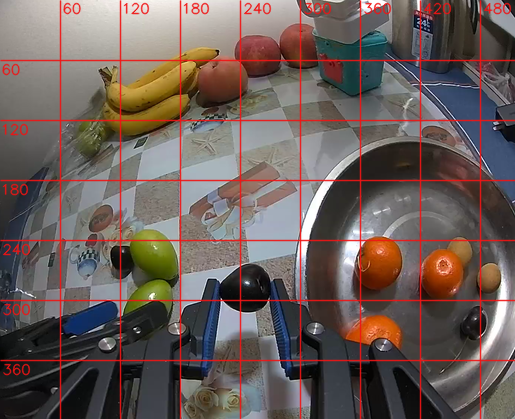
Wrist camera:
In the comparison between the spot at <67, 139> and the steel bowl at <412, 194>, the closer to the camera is the steel bowl at <412, 194>.
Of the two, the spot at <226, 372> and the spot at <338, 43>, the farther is the spot at <338, 43>.
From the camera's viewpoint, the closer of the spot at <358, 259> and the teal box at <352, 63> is the spot at <358, 259>.
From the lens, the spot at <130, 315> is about 12 centimeters away.
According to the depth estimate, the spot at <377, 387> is 5 centimeters from the camera.
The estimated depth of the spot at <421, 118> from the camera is 22 centimeters.
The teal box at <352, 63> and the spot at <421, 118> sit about 11 centimeters from each other.
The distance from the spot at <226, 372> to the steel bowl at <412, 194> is 23 centimeters.
